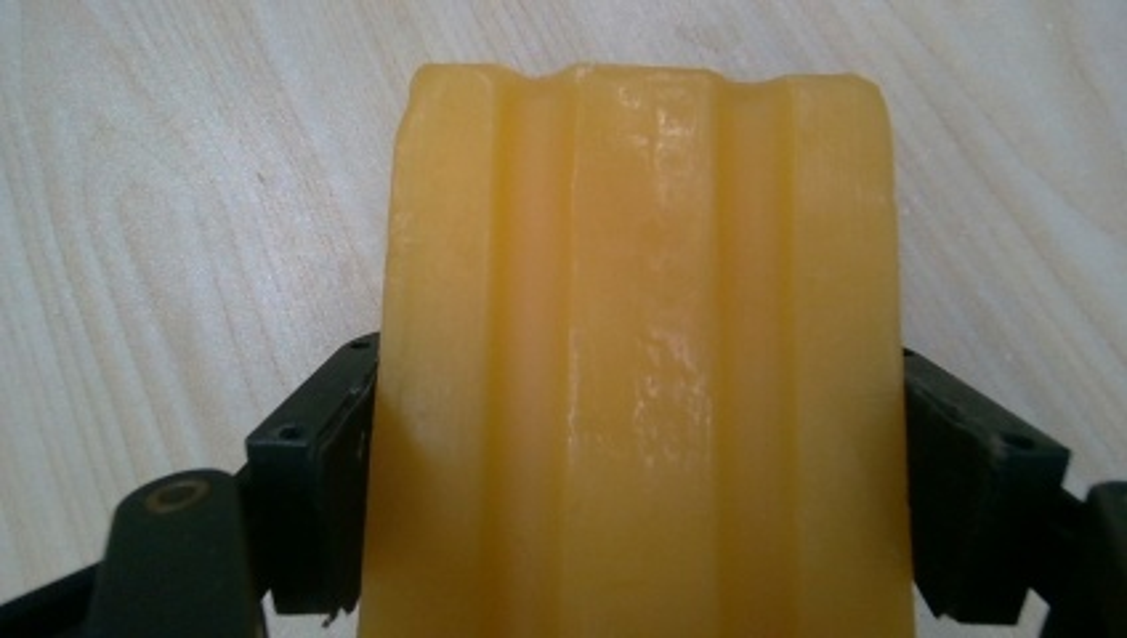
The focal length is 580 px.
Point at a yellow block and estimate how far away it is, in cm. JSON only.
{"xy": [639, 471], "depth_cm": 6.7}
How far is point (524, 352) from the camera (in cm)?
7.1
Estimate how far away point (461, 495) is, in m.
0.070
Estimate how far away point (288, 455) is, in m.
0.063
